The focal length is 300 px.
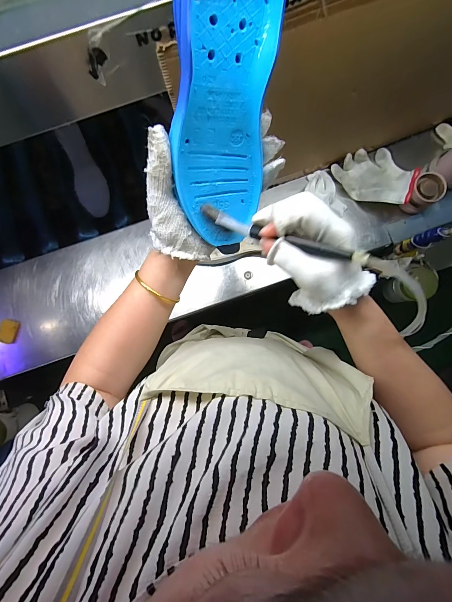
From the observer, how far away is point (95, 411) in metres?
0.293

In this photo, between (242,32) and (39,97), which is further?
(39,97)

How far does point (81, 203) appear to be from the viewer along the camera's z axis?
726 millimetres

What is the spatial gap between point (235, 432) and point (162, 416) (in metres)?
0.062

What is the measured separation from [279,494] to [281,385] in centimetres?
8.2

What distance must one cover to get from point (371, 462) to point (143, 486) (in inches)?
6.25

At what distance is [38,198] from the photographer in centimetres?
76.9

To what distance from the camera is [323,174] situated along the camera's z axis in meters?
0.668

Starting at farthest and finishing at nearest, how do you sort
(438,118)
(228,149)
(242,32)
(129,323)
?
(438,118) > (129,323) > (228,149) > (242,32)

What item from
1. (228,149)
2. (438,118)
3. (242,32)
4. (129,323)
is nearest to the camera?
(242,32)

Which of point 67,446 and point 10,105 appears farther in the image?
point 10,105

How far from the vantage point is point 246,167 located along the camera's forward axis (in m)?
0.302

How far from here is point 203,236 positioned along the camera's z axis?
319 mm

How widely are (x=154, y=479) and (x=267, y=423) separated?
0.083 metres

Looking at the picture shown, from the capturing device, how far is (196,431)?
0.215m

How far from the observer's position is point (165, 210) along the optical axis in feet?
0.958

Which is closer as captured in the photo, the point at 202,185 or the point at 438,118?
the point at 202,185

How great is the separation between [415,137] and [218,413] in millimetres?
818

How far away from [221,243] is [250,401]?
17.6 centimetres

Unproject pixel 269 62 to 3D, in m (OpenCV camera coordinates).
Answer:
(0.034, -0.188, 0.234)

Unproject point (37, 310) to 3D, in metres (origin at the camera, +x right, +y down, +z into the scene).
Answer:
(-0.430, 0.021, 0.677)

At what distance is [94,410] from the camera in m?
0.290

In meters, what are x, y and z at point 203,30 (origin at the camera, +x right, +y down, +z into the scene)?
(-0.016, -0.201, 0.220)
